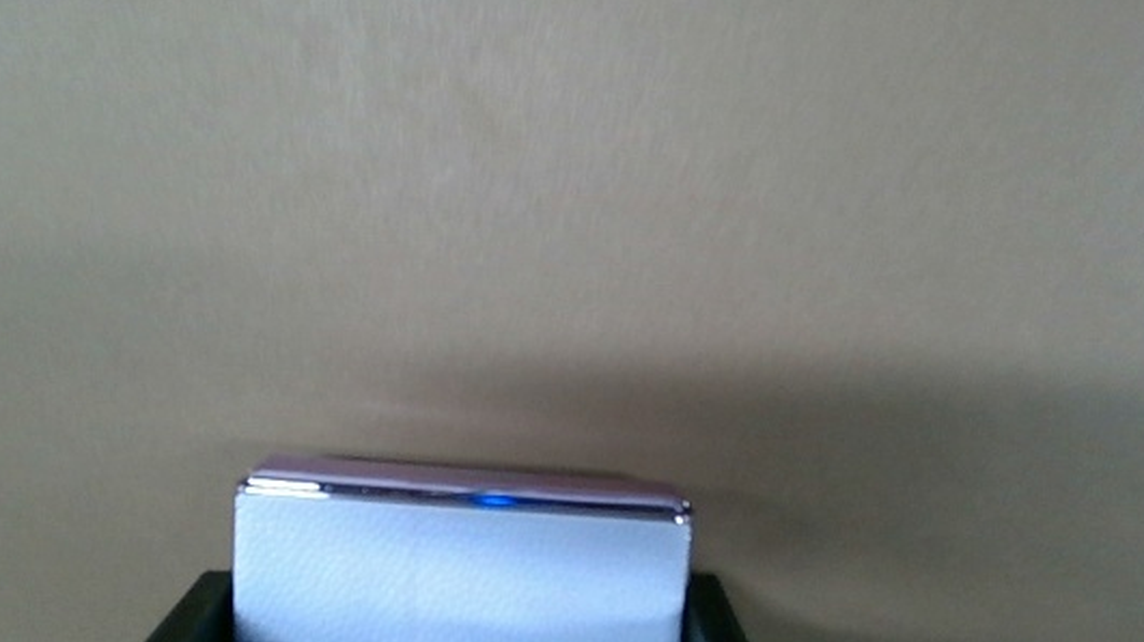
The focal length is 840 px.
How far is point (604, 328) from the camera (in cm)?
15.1
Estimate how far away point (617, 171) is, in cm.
14.9
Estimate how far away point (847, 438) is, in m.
0.15
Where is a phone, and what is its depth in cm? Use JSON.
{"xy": [457, 636], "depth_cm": 13.6}
